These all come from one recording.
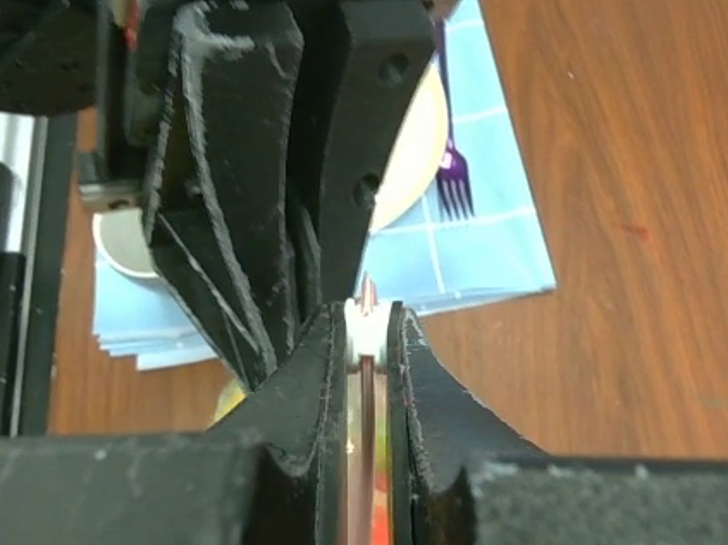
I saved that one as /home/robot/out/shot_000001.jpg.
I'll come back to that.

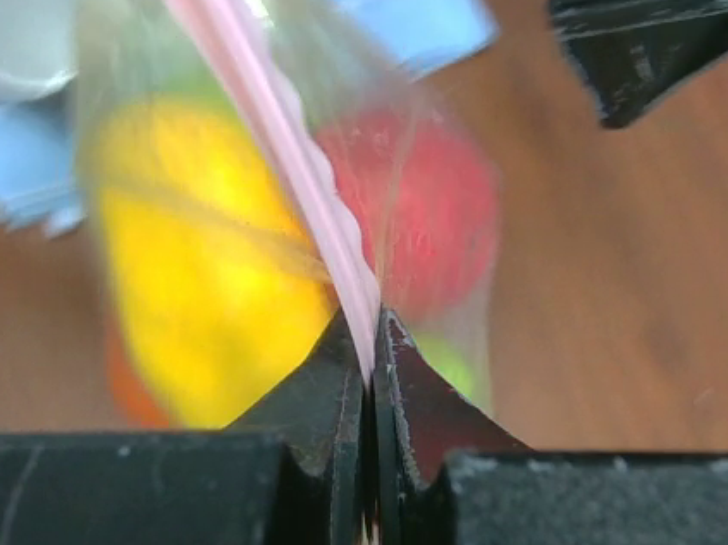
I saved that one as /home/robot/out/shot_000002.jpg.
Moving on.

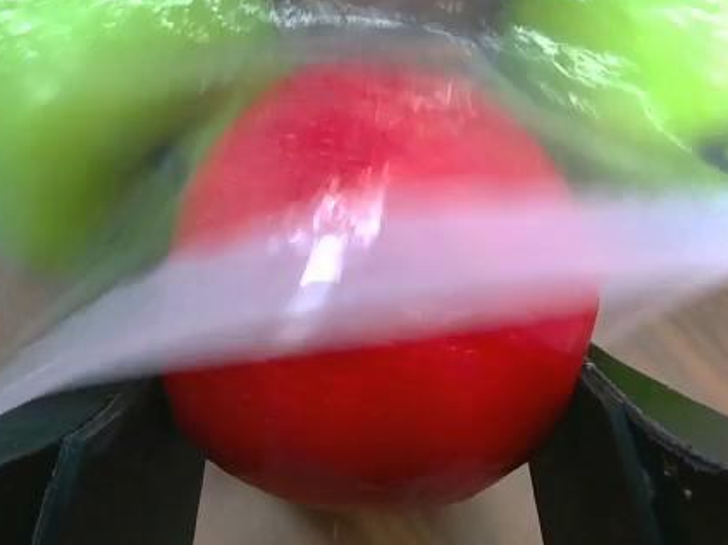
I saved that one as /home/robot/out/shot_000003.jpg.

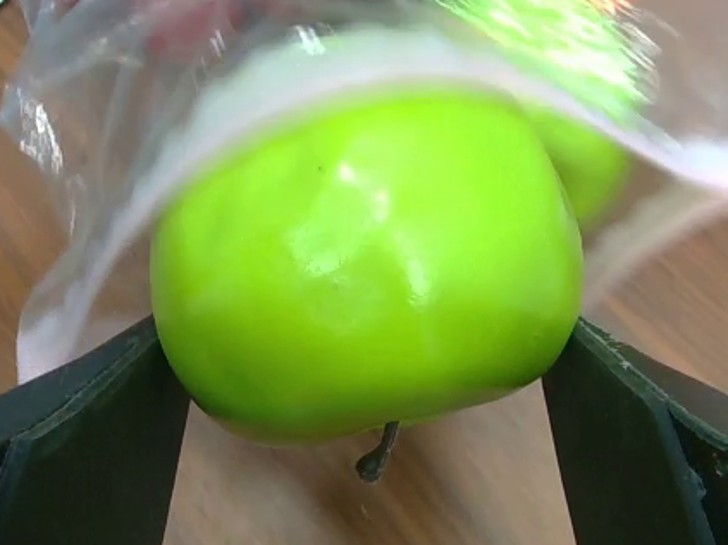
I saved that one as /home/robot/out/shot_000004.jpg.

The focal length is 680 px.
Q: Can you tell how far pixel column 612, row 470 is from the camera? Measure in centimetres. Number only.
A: 10.6
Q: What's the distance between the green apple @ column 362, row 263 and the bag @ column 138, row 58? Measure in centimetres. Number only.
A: 8.0
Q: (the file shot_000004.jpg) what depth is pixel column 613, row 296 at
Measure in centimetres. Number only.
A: 23.0
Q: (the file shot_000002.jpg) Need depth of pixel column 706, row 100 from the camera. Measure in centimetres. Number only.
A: 44.9
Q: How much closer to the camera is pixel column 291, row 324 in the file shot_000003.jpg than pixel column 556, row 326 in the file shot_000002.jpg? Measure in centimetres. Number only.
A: 30.2
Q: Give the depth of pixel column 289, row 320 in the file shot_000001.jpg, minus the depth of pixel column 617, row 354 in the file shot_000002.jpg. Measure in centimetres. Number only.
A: -23.8
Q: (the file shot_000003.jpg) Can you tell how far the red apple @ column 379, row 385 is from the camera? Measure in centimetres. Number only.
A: 9.7
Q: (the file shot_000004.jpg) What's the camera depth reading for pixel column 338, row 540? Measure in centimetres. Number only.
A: 21.7
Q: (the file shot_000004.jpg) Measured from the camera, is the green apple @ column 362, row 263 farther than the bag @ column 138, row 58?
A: No
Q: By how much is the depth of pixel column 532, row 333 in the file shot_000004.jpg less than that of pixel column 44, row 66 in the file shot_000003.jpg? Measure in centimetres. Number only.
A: 4.5
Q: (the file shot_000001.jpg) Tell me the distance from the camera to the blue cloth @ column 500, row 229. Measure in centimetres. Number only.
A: 47.6
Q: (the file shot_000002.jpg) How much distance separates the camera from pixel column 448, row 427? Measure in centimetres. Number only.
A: 8.2
